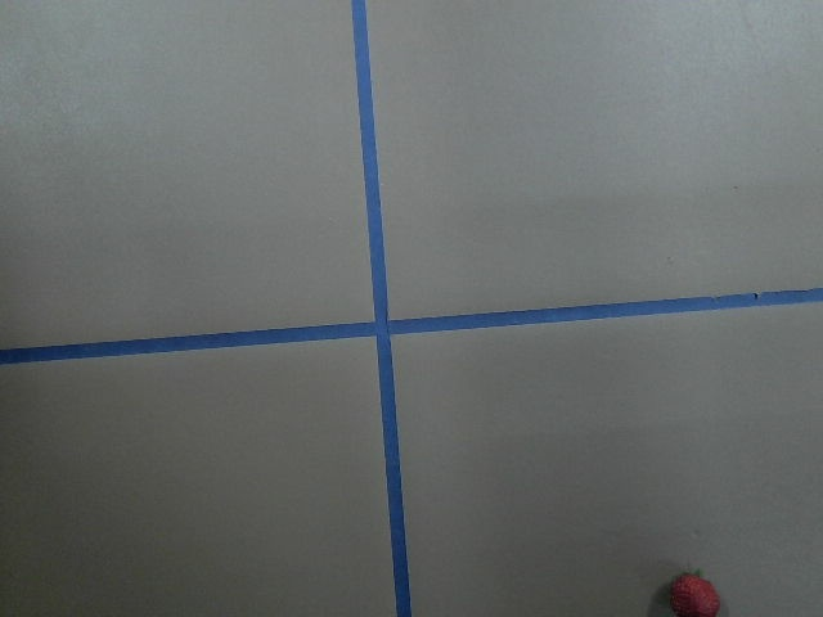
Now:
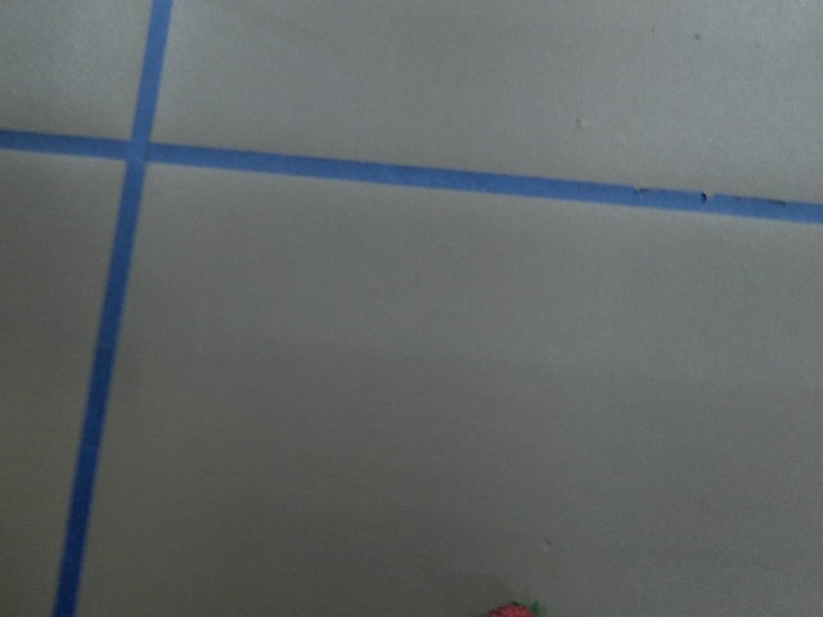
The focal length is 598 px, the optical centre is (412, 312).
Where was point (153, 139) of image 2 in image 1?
[390, 318]
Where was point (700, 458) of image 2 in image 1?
[779, 462]
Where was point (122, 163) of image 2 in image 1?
[373, 338]
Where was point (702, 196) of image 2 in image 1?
[755, 295]
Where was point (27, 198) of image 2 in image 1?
[313, 373]
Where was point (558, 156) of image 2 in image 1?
[660, 284]
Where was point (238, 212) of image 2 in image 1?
[459, 358]
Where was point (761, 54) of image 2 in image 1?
[778, 193]
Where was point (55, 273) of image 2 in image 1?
[346, 420]
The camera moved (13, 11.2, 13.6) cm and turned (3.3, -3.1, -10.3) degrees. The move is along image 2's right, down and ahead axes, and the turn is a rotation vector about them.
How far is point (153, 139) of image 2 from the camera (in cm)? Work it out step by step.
In image 1: (390, 318)
Lens distortion: small
Corrected for the turn = (390, 318) rotated by (-3.3, 3.1, 10.3) degrees = (418, 351)
Parallax in x = 418 - 153 = 265 px
Pixels from centre = 418 - 412 = 6 px
Depth = (focal length * move right - pixels from centre * move ahead) / parallax = (598 * 13 - 6 * 13.6) / 265 = (7774 - 81.6) / 265 = 7692.4 / 265 = 29.0 cm
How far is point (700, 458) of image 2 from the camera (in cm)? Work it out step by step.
In image 1: (779, 462)
Lens distortion: small
Corrected for the turn = (779, 462) rotated by (-3.3, 3.1, 10.3) degrees = (795, 575)
Parallax in y = 575 - 458 = 117 px
Pixels from centre = 575 - 312 = 263 px
Depth = (focal length * move down - pixels from centre * move ahead) / parallax = (598 * 11.2 - 263 * 13.6) / 117 = (6697.6 - 3576.8) / 117 = 3120.8 / 117 = 26.7 cm
